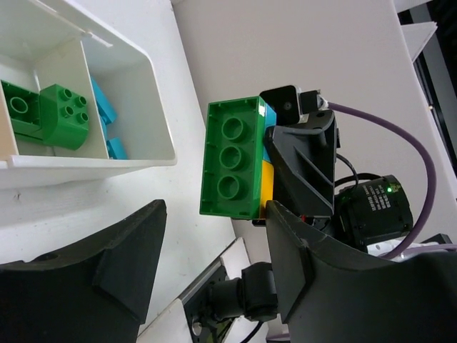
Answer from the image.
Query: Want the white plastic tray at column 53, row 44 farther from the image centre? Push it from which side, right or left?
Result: right
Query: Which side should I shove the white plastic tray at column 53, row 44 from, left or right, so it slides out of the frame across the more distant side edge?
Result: left
